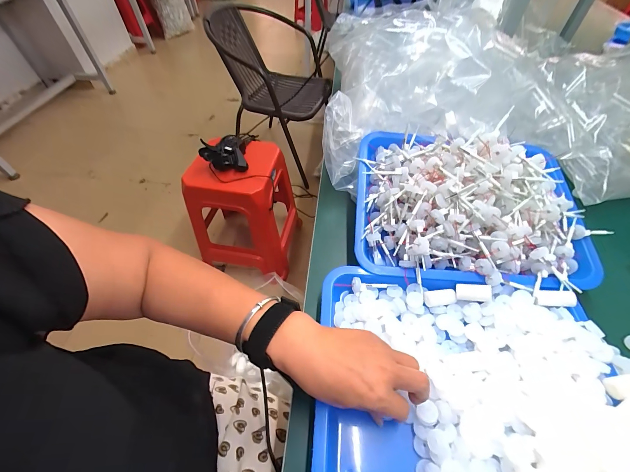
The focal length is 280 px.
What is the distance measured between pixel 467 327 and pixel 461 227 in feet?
0.414

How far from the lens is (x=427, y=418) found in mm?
293

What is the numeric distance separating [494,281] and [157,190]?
1792 millimetres

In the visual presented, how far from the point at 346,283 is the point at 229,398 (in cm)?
25.0

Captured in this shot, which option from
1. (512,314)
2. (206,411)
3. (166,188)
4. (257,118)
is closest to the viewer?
(512,314)

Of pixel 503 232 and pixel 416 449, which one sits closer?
pixel 416 449

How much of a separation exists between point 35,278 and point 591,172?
775mm

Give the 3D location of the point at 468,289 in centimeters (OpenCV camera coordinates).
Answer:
(20.0, 7.0, 37.2)

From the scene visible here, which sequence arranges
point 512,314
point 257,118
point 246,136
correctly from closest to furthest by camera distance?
point 512,314
point 246,136
point 257,118

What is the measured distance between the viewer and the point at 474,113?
46.8 cm

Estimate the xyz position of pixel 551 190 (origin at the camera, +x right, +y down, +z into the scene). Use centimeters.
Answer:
(34.6, -6.8, 41.7)

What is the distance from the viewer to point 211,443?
366 mm

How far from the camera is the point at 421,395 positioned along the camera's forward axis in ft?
0.910

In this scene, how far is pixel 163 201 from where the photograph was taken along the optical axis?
1734 mm

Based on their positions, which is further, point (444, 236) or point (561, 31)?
point (561, 31)

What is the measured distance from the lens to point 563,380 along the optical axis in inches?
11.85

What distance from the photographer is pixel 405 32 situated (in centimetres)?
58.2

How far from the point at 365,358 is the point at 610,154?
57.4 centimetres

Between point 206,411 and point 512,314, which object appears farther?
point 206,411

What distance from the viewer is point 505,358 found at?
0.324m

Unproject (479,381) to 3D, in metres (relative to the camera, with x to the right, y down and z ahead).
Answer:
(0.179, 0.159, 0.311)

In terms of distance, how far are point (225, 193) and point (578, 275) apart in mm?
878

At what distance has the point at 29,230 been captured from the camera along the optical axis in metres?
0.204
